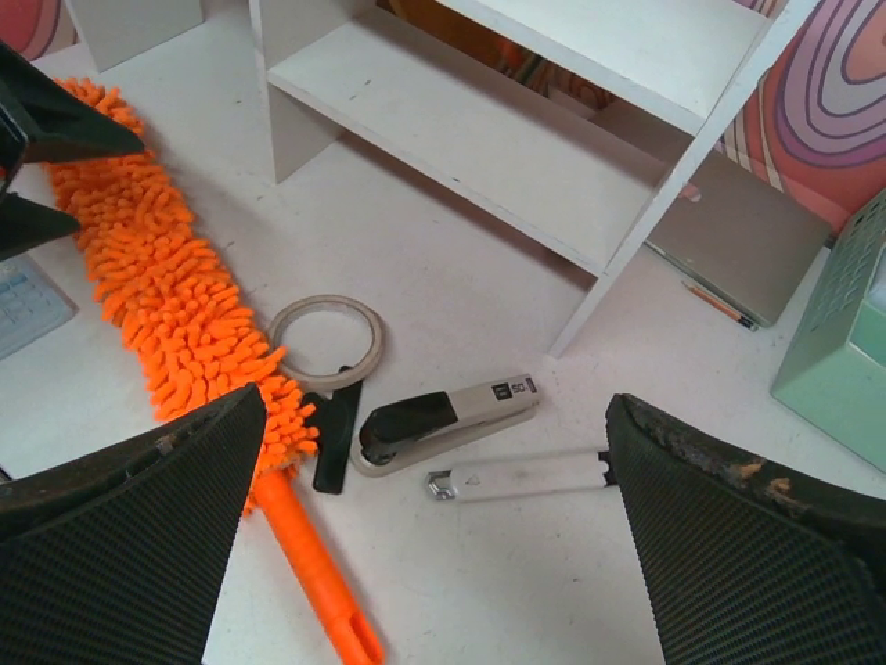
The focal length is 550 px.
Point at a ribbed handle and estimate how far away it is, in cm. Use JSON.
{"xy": [349, 631], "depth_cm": 32.2}
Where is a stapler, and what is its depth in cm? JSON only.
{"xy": [410, 430], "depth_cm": 37.1}
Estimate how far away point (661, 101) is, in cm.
29.1
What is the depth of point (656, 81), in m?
0.296
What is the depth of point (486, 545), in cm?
39.5
